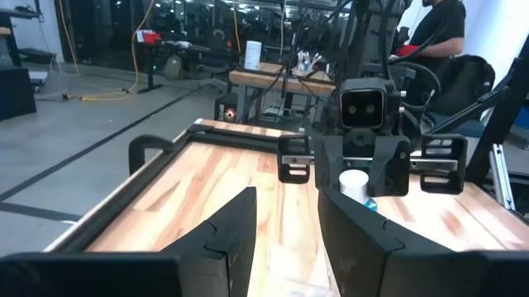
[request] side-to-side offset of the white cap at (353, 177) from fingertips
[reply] 0.059 m to the right.
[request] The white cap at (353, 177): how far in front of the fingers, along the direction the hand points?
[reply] Estimated 0.098 m.
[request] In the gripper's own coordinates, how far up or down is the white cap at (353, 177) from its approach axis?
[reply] Move 0.038 m down.
